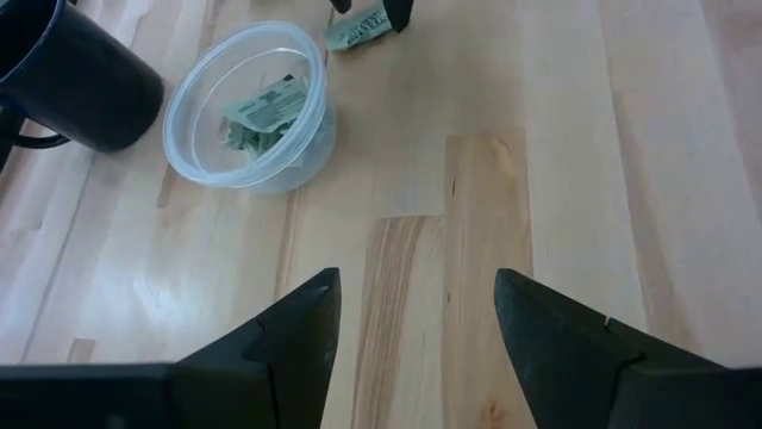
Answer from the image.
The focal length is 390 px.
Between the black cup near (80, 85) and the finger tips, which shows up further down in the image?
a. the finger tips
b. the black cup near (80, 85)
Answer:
a.
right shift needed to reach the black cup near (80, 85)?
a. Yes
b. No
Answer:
b.
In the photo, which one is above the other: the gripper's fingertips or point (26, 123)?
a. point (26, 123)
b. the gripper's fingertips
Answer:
a.
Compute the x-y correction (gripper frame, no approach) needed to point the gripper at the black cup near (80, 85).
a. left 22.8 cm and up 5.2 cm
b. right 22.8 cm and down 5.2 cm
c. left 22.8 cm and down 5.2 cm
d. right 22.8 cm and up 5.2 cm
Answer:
a.
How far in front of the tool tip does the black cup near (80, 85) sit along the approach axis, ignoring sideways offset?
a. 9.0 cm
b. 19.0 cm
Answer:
b.
